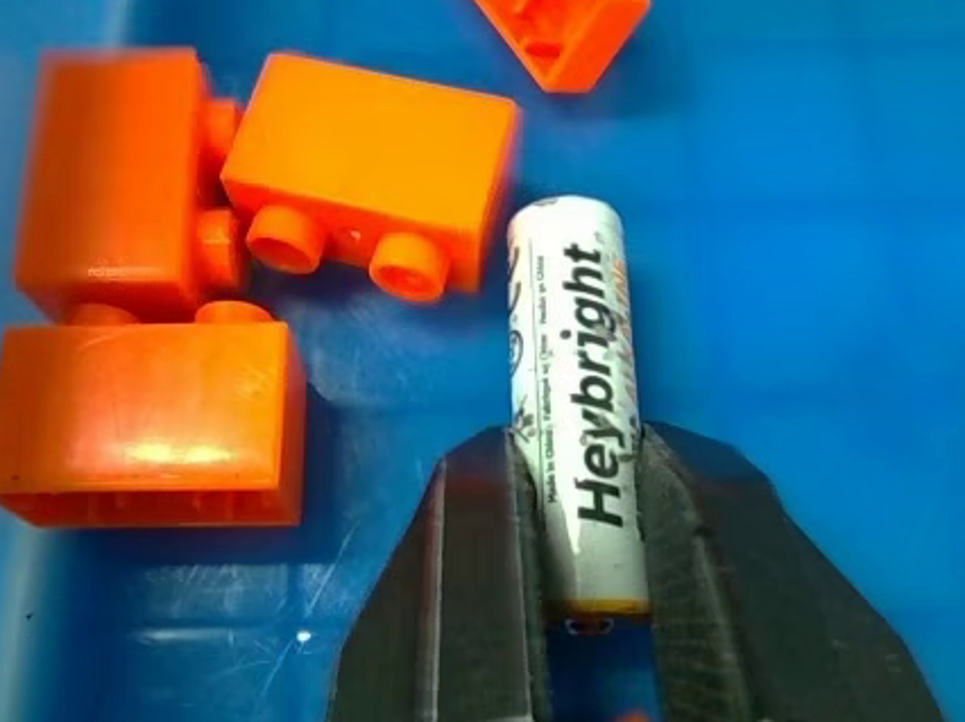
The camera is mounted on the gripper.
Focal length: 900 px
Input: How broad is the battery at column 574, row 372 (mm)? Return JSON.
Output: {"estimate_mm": 13}
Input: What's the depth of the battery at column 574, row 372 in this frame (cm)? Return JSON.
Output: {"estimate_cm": 9.5}
